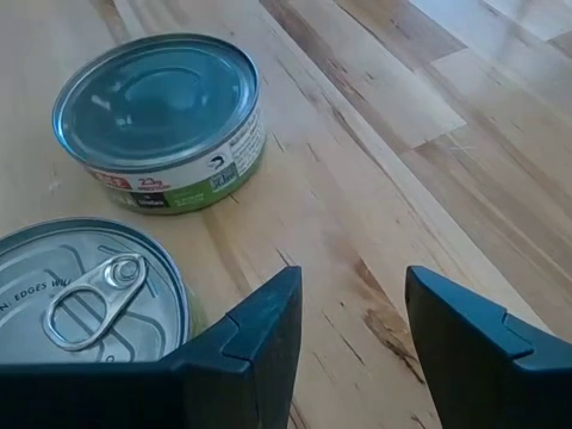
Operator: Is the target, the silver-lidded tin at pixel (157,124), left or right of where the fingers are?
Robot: left
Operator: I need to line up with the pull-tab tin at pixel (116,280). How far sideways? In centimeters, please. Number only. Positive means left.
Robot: +7.5
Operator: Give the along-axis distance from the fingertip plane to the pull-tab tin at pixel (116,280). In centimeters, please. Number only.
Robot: 1.0
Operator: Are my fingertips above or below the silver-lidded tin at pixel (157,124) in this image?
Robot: below
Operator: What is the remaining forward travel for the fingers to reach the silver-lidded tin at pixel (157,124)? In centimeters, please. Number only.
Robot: 6.3
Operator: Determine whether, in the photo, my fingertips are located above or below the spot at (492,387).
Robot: above
